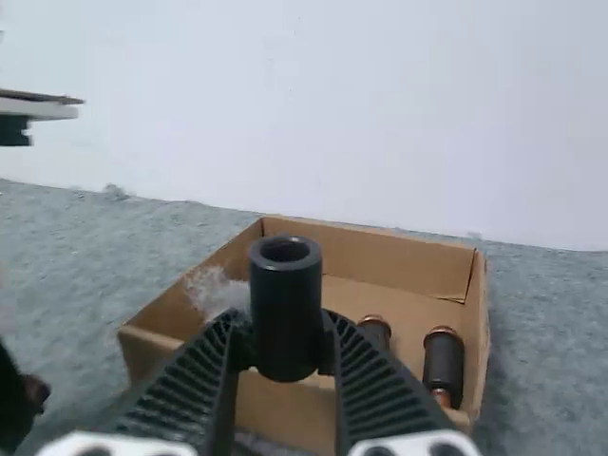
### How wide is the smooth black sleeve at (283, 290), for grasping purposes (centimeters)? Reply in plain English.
The true width of the smooth black sleeve at (283, 290) is 2cm.

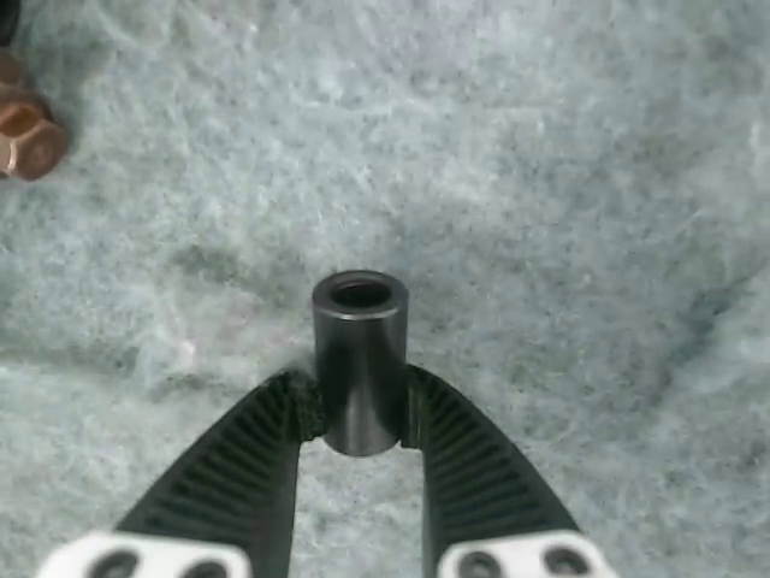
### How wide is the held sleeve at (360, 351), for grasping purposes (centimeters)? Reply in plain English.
The true width of the held sleeve at (360, 351) is 2cm.

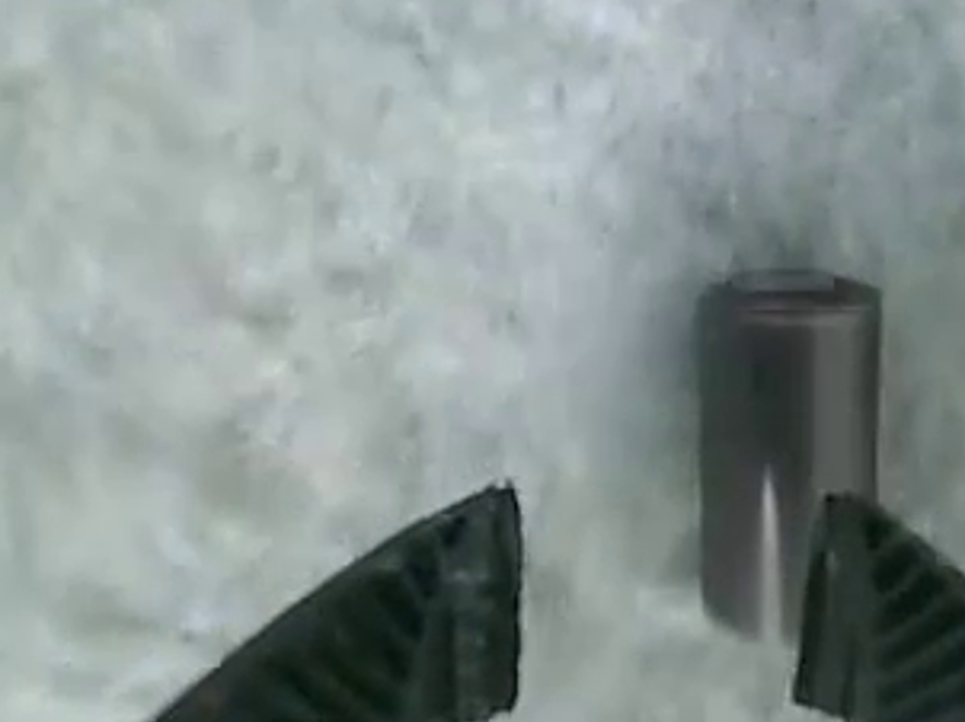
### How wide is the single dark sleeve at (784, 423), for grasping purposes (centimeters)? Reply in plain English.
The true width of the single dark sleeve at (784, 423) is 2cm.

